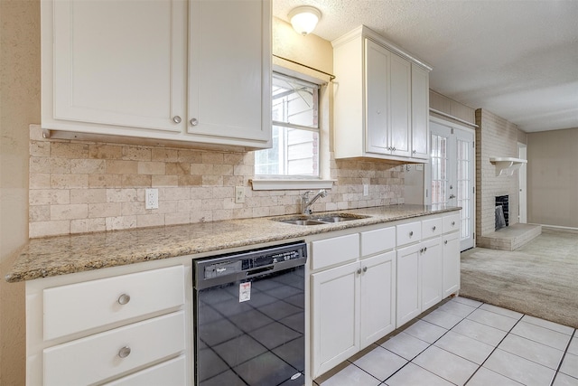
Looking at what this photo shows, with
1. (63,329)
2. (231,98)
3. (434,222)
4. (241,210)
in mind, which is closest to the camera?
(63,329)

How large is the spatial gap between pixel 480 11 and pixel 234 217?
2391mm

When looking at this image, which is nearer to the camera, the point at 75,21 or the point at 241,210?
the point at 75,21

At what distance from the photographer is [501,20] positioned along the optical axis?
7.79 feet

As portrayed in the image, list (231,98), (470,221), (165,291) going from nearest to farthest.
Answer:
(165,291), (231,98), (470,221)

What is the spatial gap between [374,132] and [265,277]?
1721mm

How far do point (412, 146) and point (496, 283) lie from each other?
75.4 inches

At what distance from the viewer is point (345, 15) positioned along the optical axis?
228 cm

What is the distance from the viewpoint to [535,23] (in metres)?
2.41

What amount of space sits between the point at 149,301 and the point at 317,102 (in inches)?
87.3

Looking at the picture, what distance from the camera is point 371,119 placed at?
2.57m

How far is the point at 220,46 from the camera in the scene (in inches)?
63.2

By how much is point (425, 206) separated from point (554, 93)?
320cm

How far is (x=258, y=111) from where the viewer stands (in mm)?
1766

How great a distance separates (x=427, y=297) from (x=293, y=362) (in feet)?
4.95

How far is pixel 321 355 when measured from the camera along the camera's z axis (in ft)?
5.62

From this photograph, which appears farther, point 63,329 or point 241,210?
point 241,210

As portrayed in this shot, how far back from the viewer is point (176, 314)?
3.94 ft

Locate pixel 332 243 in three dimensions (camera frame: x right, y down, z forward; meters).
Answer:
(0.26, 0.30, 1.77)

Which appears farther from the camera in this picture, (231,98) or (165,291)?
(231,98)

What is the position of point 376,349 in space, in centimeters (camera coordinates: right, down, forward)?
(62, 111, 211)

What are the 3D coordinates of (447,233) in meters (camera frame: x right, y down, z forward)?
(1.48, 0.38, 2.79)

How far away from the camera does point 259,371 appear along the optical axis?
4.68 feet
